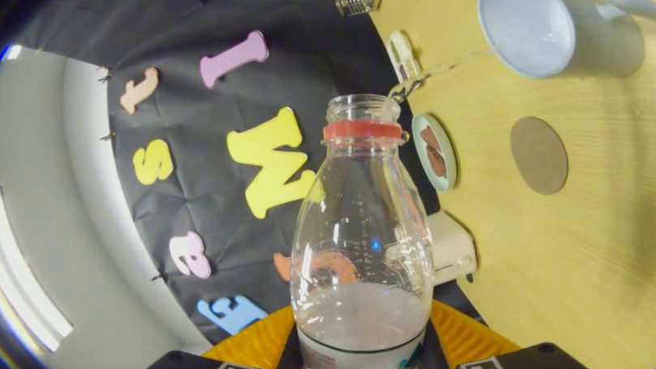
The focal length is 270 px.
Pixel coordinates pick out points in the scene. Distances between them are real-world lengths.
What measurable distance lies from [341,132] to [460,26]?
0.335 metres

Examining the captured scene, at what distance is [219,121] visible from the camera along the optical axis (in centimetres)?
89.0

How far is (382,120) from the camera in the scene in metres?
0.099

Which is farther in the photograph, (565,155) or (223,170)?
(223,170)

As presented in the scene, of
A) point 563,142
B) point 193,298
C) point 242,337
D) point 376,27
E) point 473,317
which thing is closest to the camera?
point 242,337

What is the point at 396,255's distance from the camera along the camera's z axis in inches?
3.51

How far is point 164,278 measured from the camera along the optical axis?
3.599 feet

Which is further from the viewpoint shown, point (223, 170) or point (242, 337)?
point (223, 170)

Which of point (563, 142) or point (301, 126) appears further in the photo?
point (301, 126)

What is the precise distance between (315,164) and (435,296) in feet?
2.272

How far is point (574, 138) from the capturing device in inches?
6.23

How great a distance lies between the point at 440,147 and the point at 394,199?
1.691 feet

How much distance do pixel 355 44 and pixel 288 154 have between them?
0.467 meters

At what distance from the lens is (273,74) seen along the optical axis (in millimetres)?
815

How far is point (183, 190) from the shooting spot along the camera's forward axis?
0.976m

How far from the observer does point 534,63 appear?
9.9 centimetres

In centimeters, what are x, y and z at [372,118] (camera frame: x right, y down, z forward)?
(1.6, -2.9, 9.8)

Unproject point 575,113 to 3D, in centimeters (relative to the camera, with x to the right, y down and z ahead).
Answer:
(20.7, -7.5, 14.5)

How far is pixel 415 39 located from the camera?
18.60 inches

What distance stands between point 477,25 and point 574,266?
1.157ft

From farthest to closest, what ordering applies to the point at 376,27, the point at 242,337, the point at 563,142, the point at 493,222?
the point at 376,27
the point at 493,222
the point at 563,142
the point at 242,337

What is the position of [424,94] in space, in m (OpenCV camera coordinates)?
(0.234, -0.264, 0.603)

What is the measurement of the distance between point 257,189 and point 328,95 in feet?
1.406
